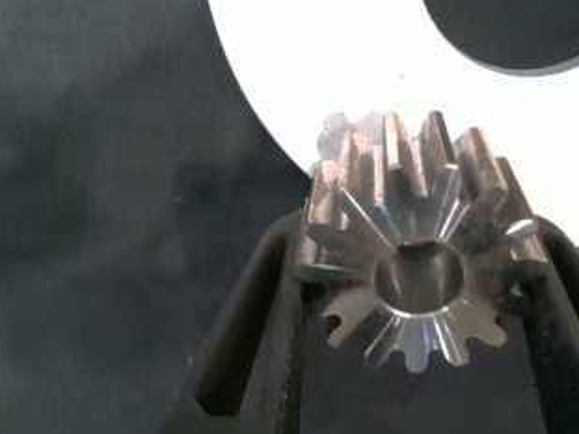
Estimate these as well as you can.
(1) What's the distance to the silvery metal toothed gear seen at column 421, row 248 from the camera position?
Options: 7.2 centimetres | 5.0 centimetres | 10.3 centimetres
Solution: 10.3 centimetres
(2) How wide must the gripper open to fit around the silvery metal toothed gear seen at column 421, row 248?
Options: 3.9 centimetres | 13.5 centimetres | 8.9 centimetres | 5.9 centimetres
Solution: 3.9 centimetres
